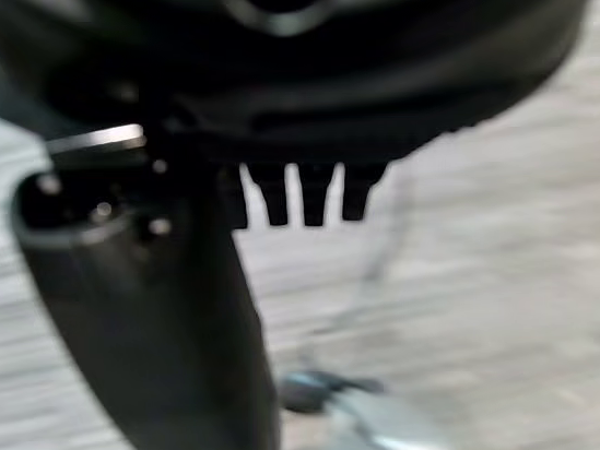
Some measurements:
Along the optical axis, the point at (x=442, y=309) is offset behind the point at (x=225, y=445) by 20.8 inches.
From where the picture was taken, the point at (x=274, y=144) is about 2.5 inches away.
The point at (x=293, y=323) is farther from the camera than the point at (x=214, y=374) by 21.3 inches.
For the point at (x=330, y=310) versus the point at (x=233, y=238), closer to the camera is the point at (x=233, y=238).
